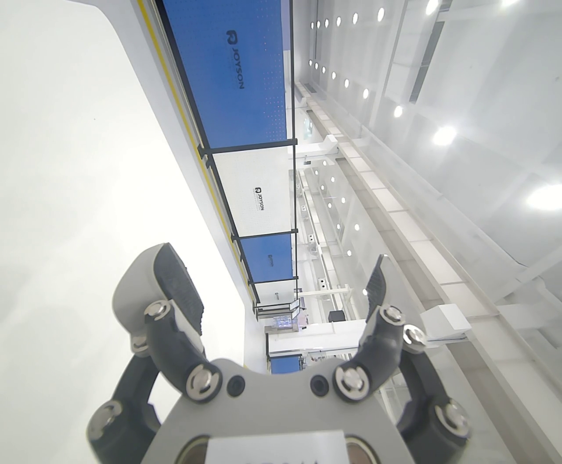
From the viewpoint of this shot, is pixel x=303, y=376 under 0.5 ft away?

yep

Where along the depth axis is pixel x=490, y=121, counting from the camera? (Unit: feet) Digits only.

7.7

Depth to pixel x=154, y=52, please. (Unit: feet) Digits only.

4.7

